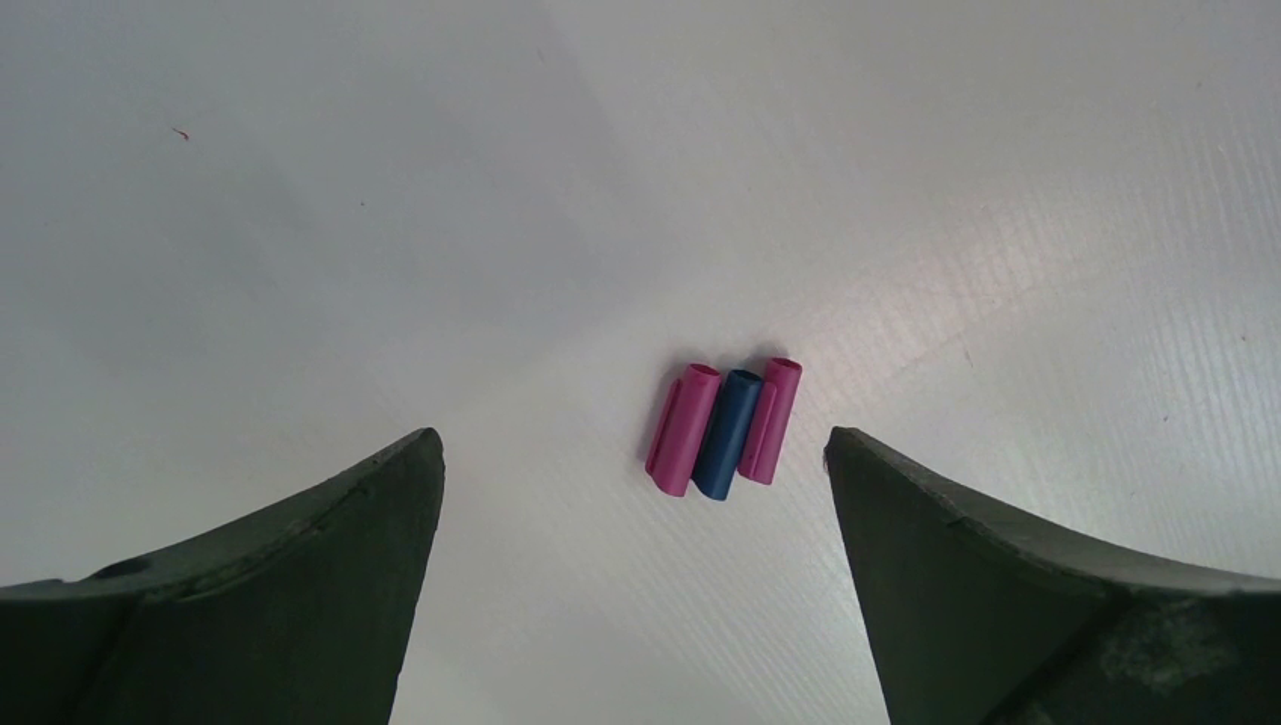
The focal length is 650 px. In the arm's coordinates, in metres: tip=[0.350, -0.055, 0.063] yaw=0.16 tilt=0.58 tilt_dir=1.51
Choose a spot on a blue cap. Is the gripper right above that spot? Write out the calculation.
Blue cap: at (740, 391)
Going straight down, the gripper lands at: (614, 369)
Gap right in the picture ≈ 0.038 m
Gap up in the picture ≈ -0.007 m
Picture right, in the arm's axes = (cos(yaw), sin(yaw)) = (cos(0.16), sin(0.16)) = (0.987, 0.159)
Picture up, in the arm's axes = (-sin(yaw), cos(yaw)) = (-0.159, 0.987)
Move = gap right × picture right + gap up × picture up = 0.038 × (0.987, 0.159) + (-0.007) × (-0.159, 0.987) = (0.039, -0.001) m
Target = tip + move = (0.350, -0.055) + (0.039, -0.001) = (0.389, -0.056) m
Length of the move = √(0.039² + (-0.001)²) = 0.039 m
Lined up (within 0.02 m)? 0.039 ≥ 0.02, so no
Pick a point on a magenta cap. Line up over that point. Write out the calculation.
Magenta cap: at (691, 396)
Going straight down, the gripper lands at: (614, 369)
Gap right in the picture ≈ 0.022 m
Gap up in the picture ≈ -0.008 m
Picture right, in the arm's axes = (cos(yaw), sin(yaw)) = (cos(0.16), sin(0.16)) = (0.987, 0.159)
Picture up, in the arm's axes = (-sin(yaw), cos(yaw)) = (-0.159, 0.987)
Move = gap right × picture right + gap up × picture up = 0.022 × (0.987, 0.159) + (-0.008) × (-0.159, 0.987) = (0.023, -0.004) m
Target = tip + move = (0.350, -0.055) + (0.023, -0.004) = (0.373, -0.059) m
Length of the move = √(0.023² + (-0.004)²) = 0.023 m
Lined up before the move (within 0.02 m)? 0.023 ≥ 0.02, so no
